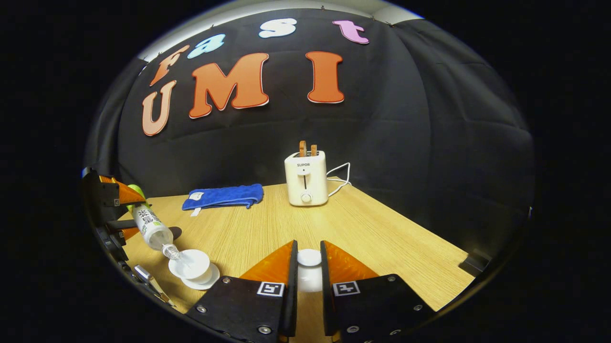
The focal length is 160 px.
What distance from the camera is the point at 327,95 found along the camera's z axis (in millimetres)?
570

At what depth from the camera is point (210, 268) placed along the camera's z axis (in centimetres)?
14.7

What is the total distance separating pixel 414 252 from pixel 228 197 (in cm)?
57.7

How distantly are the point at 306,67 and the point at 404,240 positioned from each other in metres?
0.75

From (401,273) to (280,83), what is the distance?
2.461 feet

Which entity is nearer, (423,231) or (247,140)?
(423,231)

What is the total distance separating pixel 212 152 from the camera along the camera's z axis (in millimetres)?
569

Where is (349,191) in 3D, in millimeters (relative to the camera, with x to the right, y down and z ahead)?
(156, 67, 538)

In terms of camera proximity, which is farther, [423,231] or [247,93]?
[247,93]

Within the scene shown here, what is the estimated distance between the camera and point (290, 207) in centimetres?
46.0

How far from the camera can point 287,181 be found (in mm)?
463

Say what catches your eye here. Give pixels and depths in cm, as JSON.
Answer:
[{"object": "teacup lid", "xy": [309, 257], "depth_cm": 11.7}]

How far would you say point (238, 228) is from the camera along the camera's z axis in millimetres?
344

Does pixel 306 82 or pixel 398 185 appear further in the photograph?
pixel 398 185

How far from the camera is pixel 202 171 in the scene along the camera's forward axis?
0.58 meters

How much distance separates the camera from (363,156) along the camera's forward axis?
704mm

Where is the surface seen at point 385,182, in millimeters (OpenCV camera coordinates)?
(378, 36, 658)

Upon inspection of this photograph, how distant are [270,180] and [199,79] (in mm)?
650
